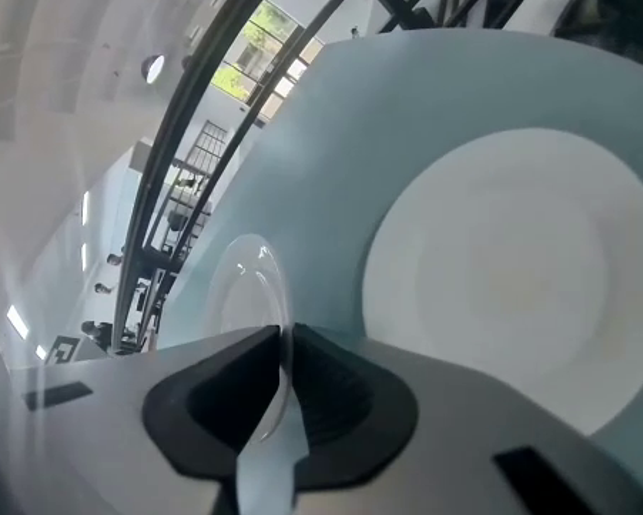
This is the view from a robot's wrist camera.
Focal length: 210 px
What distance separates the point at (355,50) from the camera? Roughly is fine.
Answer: 27cm
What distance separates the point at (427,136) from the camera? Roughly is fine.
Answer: 15cm
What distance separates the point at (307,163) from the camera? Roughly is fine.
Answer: 27cm
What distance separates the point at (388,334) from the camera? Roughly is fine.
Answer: 13cm
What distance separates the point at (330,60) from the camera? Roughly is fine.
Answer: 33cm
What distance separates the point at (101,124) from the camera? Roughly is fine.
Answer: 243cm
